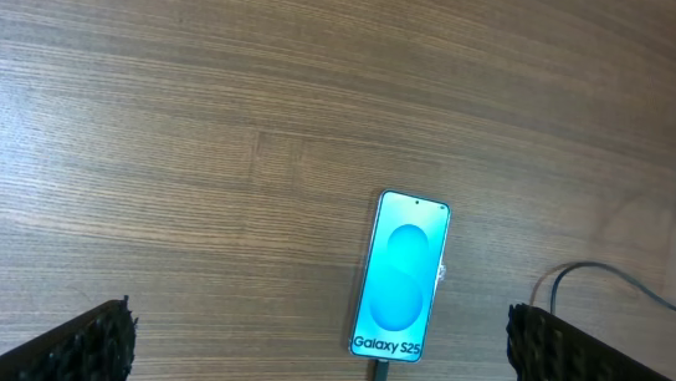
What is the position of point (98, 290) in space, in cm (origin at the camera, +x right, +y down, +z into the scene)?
(-17.8, 7.4, 29.5)

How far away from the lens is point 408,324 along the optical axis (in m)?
0.362

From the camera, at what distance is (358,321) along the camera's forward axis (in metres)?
0.350

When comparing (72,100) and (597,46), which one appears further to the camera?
(597,46)

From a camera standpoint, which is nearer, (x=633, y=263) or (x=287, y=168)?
(x=287, y=168)

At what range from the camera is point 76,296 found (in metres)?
0.291

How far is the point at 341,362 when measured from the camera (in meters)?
0.353

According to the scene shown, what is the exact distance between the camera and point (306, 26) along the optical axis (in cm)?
34.2

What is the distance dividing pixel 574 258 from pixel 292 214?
1.010ft

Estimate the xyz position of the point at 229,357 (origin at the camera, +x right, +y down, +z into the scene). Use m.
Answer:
(-0.088, 0.135, 0.324)

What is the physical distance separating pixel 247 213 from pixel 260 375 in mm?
133

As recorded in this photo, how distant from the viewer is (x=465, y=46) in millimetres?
390

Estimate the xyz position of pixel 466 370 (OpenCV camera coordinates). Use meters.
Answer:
(0.123, 0.173, 0.392)

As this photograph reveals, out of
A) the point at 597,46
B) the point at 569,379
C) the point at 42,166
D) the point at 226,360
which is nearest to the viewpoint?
the point at 569,379

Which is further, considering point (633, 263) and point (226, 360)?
point (633, 263)

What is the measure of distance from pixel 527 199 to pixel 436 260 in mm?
124

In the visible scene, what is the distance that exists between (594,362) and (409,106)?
0.320 metres

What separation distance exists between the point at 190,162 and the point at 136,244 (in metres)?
0.074

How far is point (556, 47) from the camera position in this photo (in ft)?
1.388

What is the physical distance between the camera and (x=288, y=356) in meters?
0.339

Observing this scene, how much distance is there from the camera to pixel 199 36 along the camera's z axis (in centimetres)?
31.6

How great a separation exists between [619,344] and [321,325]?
0.346 meters

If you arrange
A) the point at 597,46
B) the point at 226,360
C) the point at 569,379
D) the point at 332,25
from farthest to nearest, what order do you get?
1. the point at 597,46
2. the point at 332,25
3. the point at 226,360
4. the point at 569,379
